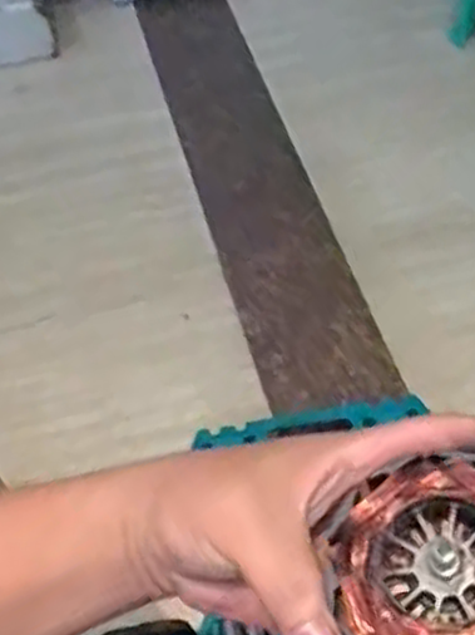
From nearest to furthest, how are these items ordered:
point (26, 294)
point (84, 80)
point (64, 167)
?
1. point (26, 294)
2. point (64, 167)
3. point (84, 80)

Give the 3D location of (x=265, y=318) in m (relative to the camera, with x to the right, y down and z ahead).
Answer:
(0.036, 0.002, 1.191)

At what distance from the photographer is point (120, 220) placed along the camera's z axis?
1260mm

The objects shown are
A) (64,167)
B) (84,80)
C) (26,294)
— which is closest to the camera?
(26,294)

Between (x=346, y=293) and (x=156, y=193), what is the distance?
0.310 m

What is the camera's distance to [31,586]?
1.184ft

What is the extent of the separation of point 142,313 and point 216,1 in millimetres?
789

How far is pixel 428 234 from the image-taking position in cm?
125.5

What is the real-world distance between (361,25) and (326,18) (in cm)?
6.4

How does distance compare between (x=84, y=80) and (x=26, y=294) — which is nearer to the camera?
(x=26, y=294)

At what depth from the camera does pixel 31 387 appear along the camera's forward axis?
105.1 cm

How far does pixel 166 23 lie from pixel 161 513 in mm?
1440

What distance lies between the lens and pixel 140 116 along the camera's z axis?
144.2 cm

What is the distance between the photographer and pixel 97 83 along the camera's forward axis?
1.488 m

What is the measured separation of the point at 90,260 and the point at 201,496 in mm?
898

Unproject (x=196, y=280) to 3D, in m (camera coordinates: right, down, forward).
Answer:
(-0.050, -0.045, 1.187)

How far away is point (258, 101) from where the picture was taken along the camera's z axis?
58.02 inches

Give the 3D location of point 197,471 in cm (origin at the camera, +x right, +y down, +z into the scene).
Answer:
(-1.4, 5.6, 34.1)

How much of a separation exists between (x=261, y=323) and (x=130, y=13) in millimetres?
760

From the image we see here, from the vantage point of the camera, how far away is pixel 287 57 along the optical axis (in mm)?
1618

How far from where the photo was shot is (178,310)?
115.4cm

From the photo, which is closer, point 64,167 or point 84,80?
point 64,167
